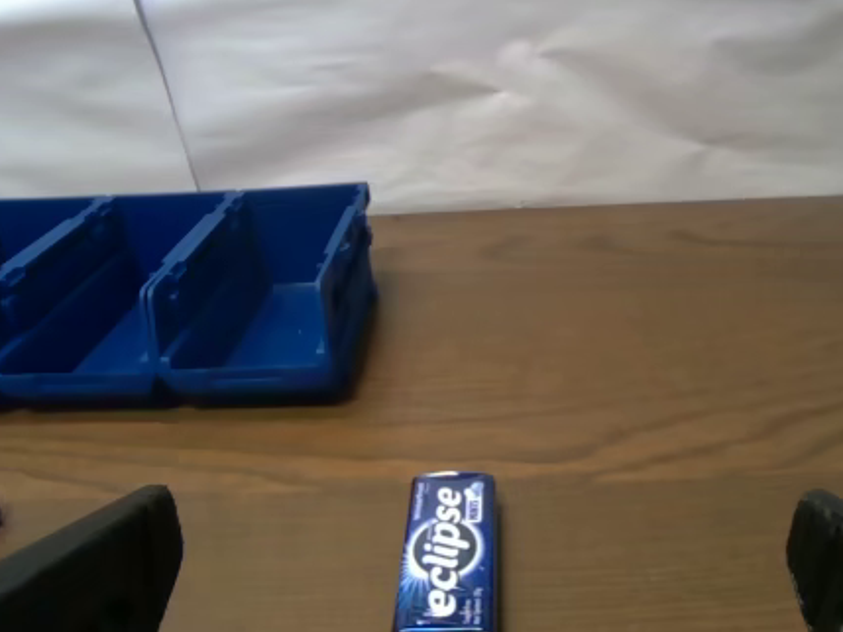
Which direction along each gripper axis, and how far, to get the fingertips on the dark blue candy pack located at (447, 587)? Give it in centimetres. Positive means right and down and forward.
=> [-1.8, 14.1, 8.8]
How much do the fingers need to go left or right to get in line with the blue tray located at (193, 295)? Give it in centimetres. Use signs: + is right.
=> -18.1
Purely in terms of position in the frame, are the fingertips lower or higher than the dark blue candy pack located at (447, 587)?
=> Higher.
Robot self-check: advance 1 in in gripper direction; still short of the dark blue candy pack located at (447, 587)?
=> Yes.
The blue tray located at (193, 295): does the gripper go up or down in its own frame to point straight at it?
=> down
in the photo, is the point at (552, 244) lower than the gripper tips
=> No.
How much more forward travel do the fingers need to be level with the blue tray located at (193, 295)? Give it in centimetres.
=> 25.8
